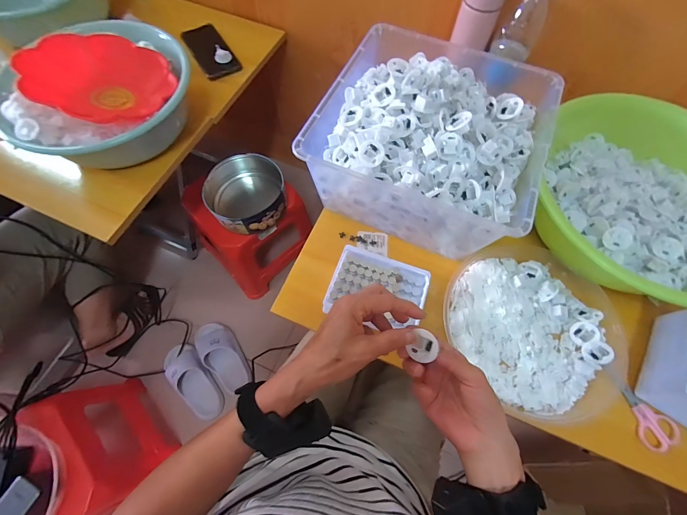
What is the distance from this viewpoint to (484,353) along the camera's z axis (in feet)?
1.36

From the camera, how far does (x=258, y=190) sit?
830 mm

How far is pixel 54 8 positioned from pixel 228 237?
62.6 cm

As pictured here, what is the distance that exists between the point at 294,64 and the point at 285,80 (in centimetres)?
7.9

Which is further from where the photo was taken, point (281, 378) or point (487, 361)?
point (487, 361)

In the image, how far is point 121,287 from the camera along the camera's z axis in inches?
33.03

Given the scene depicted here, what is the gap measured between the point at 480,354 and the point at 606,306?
0.19 m

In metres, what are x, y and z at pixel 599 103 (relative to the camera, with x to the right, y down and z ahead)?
(0.416, -0.250, 0.494)

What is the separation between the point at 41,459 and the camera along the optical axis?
0.57m

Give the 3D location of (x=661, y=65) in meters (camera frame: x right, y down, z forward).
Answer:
(0.545, -0.329, 0.520)

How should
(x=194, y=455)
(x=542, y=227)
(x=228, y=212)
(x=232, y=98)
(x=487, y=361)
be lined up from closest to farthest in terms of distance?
(x=194, y=455) → (x=487, y=361) → (x=542, y=227) → (x=232, y=98) → (x=228, y=212)

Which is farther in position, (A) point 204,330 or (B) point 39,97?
(A) point 204,330

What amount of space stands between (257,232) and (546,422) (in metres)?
0.67

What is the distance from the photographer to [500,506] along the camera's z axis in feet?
0.90

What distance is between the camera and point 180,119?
57.9cm

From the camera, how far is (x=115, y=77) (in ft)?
1.71

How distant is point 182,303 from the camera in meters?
1.00

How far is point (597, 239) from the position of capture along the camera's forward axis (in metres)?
0.43

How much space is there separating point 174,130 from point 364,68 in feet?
1.22

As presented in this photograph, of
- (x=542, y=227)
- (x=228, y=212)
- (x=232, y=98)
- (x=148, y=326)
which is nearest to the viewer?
(x=542, y=227)

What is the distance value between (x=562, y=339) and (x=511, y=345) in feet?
0.26

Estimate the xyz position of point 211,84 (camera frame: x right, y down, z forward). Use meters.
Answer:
(-0.276, -0.362, 0.634)

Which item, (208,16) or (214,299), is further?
(214,299)
